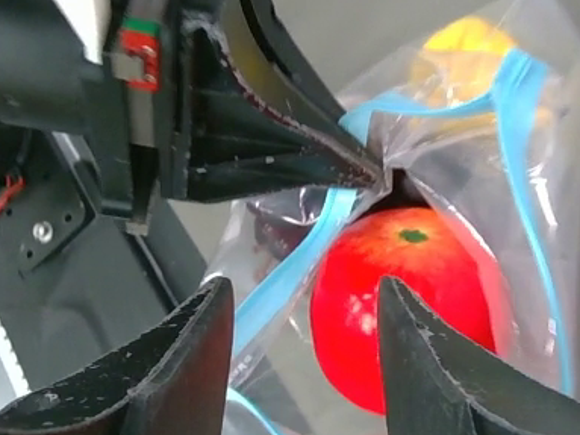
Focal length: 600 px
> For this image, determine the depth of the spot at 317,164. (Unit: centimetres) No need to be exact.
22 centimetres.
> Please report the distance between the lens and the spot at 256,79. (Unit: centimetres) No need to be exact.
18 centimetres.
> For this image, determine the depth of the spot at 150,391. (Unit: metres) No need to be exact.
0.08 metres.
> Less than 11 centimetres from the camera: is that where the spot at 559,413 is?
Yes.
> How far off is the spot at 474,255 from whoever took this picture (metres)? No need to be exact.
0.22 metres.
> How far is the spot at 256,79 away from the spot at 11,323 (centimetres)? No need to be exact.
34 centimetres.
